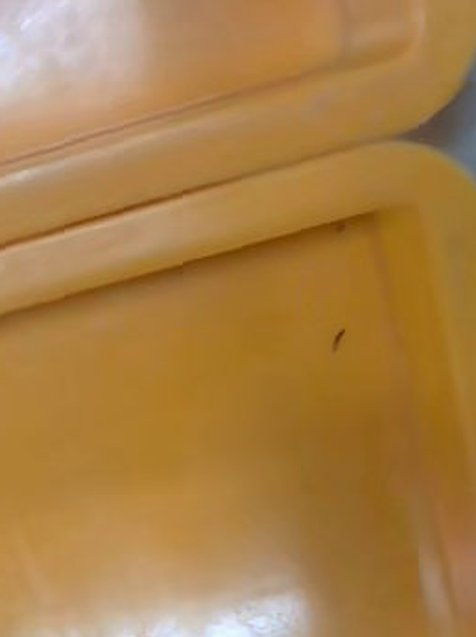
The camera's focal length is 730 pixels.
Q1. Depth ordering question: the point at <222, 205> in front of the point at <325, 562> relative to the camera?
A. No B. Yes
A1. B.

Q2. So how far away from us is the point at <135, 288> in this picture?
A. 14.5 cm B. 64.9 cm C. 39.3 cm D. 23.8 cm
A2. D.

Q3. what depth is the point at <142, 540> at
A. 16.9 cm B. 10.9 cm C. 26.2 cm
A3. C.

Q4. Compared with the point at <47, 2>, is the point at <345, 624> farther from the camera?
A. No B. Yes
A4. B.

